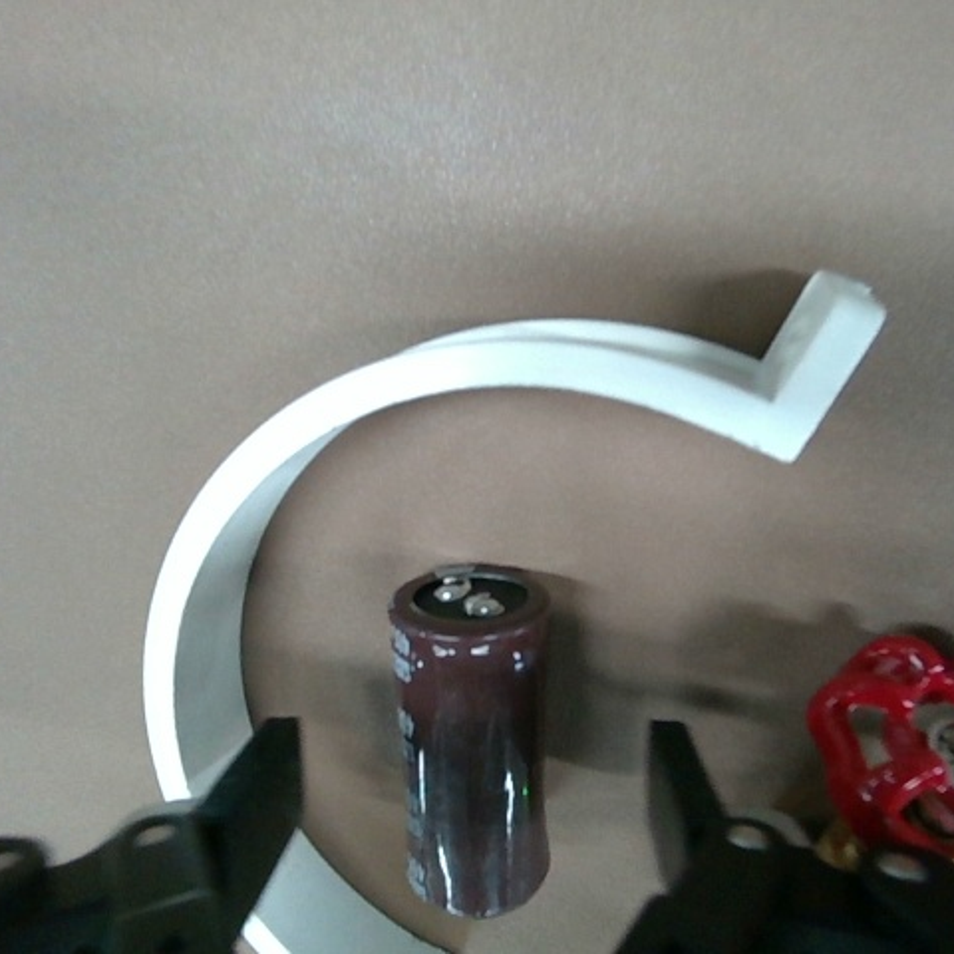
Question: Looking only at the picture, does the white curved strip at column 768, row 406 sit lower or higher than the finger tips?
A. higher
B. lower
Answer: A.

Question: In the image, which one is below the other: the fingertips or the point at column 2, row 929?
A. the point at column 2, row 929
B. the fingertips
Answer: A.

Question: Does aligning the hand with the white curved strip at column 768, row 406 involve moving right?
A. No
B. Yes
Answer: B.

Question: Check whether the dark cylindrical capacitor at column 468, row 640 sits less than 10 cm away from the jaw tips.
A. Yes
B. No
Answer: A.

